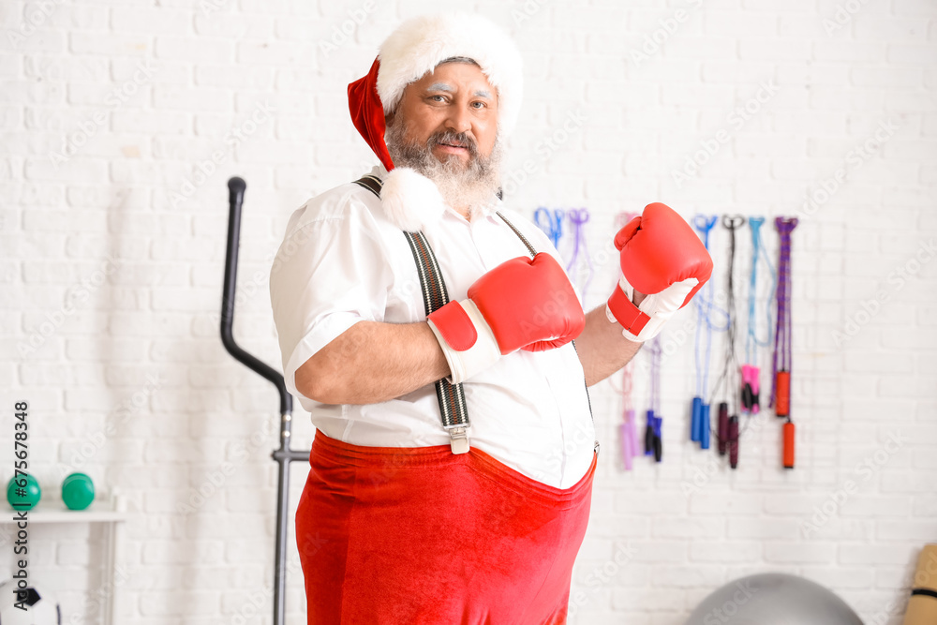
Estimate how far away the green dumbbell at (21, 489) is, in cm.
218.6
